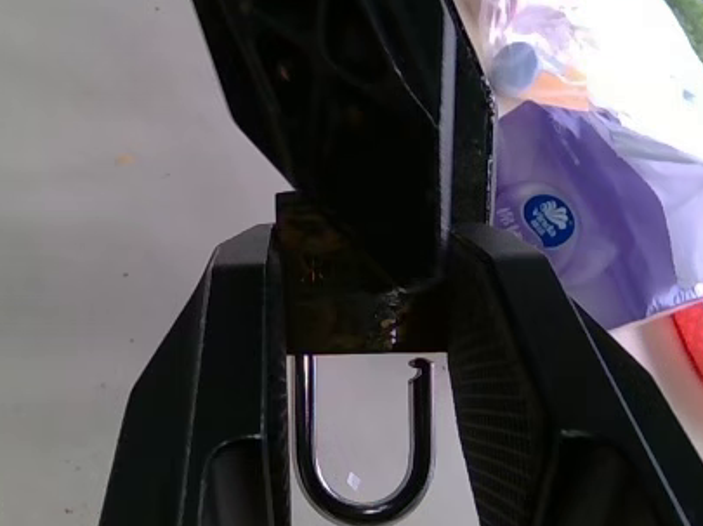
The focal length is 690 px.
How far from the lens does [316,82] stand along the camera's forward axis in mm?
87

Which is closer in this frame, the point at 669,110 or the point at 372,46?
the point at 372,46

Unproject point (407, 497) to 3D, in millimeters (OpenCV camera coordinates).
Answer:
(8, 36, 108)

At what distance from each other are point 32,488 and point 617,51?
1.178 ft

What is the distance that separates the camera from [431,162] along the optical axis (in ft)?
0.298

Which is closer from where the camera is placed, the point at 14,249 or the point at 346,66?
the point at 346,66

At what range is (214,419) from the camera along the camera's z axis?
0.063 meters

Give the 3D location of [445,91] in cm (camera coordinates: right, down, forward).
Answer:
(1.2, -2.2, 8.6)

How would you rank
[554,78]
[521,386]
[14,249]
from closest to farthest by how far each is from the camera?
[521,386] → [14,249] → [554,78]

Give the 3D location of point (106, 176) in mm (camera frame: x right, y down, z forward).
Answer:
(-85, -30, 230)

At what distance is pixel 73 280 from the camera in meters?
0.203

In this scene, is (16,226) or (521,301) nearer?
(521,301)

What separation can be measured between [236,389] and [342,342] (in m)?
0.030

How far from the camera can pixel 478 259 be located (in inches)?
3.24

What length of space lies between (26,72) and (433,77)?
194 mm

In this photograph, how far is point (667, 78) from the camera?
0.406 meters

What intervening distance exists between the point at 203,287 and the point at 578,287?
0.796 ft

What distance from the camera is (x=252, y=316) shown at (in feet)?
0.239

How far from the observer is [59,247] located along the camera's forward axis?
0.670 feet

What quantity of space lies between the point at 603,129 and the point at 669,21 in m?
0.195

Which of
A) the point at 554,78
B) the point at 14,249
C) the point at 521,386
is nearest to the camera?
the point at 521,386

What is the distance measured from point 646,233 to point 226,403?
0.252m

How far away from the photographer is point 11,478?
0.544 ft
